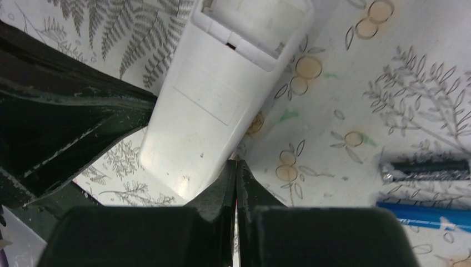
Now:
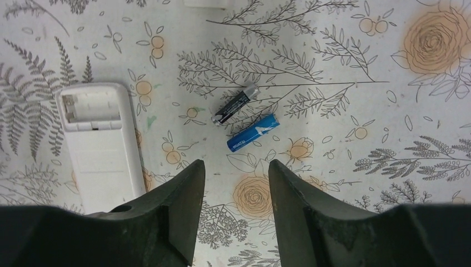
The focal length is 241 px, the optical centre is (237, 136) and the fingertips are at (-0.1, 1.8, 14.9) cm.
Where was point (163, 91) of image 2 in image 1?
[334, 88]
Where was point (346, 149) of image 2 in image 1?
out of view
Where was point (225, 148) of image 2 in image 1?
[364, 204]
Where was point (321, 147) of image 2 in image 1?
out of view
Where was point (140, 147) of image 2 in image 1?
[252, 137]
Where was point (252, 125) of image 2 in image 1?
[430, 206]
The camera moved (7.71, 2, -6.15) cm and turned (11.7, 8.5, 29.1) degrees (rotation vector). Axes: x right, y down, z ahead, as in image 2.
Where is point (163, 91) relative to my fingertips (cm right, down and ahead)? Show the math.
In image 1: (334, 88)
Lens distortion: small
Without the rotation = (334, 88) rotated by (-11.7, -8.5, -29.1) degrees = (273, 107)
Shift in x = 273 − 163 = 110 px
Pixels from centre = 273 − 237 = 36 px
Depth = (focal length × move right − pixels from centre × move ahead) ÷ shift = (241 × 7.71 − 36 × (-6.15)) ÷ 110 = (1858.11 − (-221.4)) ÷ 110 = 2079.51 ÷ 110 = 18.9 cm
Right of the camera = (x − centre x) × depth ÷ focal length = (163 − 237) × 18.9 ÷ 241 = -5.8 cm
Down from the camera = (y − centre y) × depth ÷ focal length = (91 − 136) × 18.9 ÷ 241 = -3.5 cm
Offset = (right, down, depth) − fingertips = (-5.8, -3.5, 18.9) − (-0.1, 1.8, 14.9) = (-5.7, -5.3, 4.0) cm
Is that point where the fingertips would close? no
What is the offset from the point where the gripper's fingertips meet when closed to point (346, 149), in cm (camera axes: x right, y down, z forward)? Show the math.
In image 1: out of view, so can't triangulate
Depth ≈ 18.8 cm
Right of the camera = (x − centre x) × depth ÷ focal length = (346 − 237) × 18.8 ÷ 241 = 8.5 cm
Down from the camera = (y − centre y) × depth ÷ focal length = (149 − 136) × 18.8 ÷ 241 = 1.0 cm
Offset = (right, down, depth) − fingertips = (8.5, 1.0, 18.8) − (-0.1, 1.8, 14.9) = (8.6, -0.8, 3.9) cm
Is that point where the fingertips would close? no
